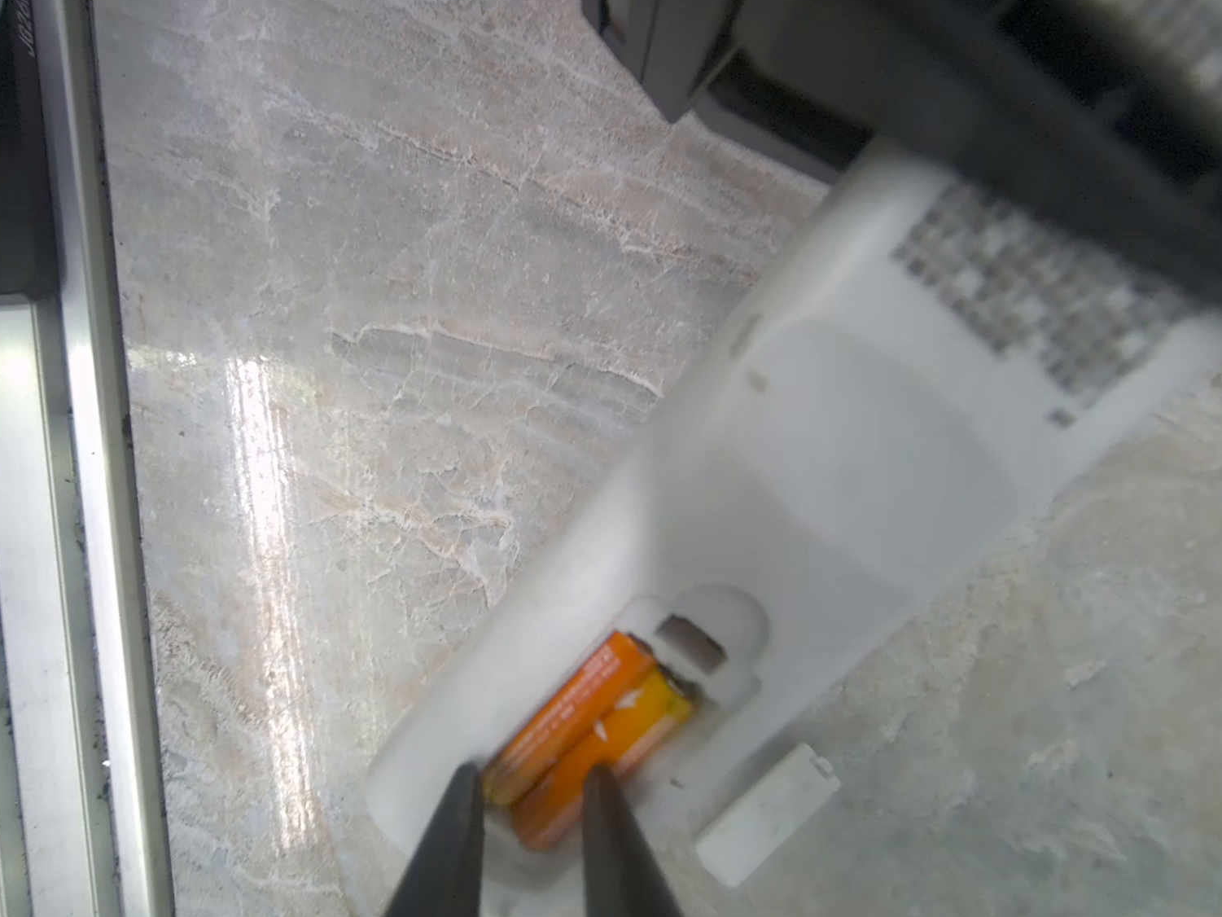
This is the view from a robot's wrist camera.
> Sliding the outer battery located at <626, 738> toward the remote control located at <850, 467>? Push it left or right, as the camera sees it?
right
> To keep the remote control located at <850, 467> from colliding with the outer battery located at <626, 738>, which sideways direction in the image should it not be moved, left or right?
left
